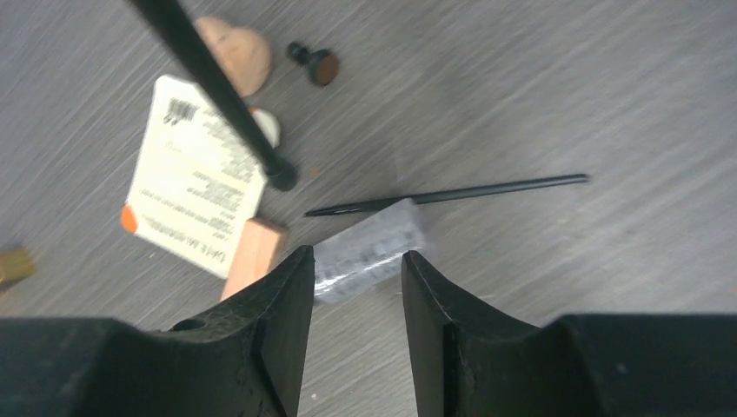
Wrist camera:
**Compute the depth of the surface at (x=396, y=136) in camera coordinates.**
The z-distance from the camera to the surface at (x=396, y=136) is 8.8 inches.

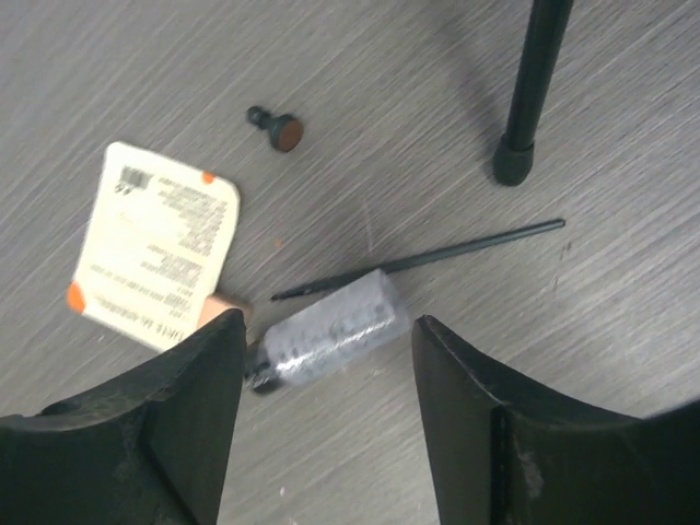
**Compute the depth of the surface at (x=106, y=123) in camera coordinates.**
The z-distance from the camera to the surface at (x=106, y=123) is 11.7 inches.

